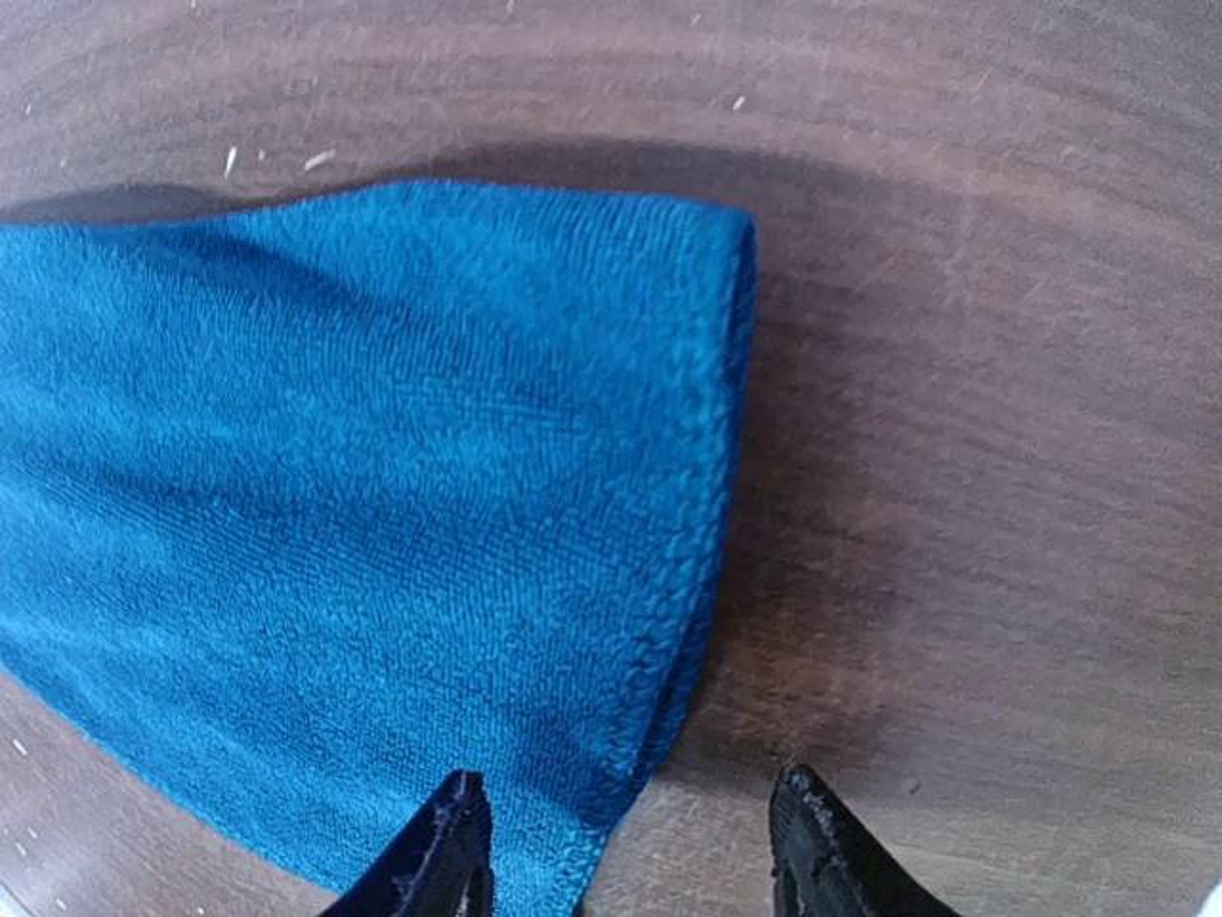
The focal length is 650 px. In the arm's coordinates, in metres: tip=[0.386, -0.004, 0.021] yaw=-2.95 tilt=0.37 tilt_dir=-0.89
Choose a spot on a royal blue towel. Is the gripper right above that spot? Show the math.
Royal blue towel: pixel (367, 467)
Going straight down, the gripper lands at: (635, 786)
Error right in the image ≈ -0.042 m
Error up in the image ≈ 0.053 m
Image right, in the arm's axes = (cos(yaw), sin(yaw)) = (cos(-2.95), sin(-2.95)) = (-0.982, -0.190)
Image up, in the arm's axes = (-sin(yaw), cos(yaw)) = (0.190, -0.982)
Move = error right * image right + error up * image up = -0.042 * (-0.982, -0.190) + 0.053 * (0.190, -0.982) = (0.051, -0.044) m
Target = tip + move = (0.386, -0.004) + (0.051, -0.044) = (0.437, -0.048) m
Length of the move = sqrt(0.051^2 + (-0.044)^2) = 0.067 m
Lined up (within 0.02 m)? 0.067 >= 0.02, so no
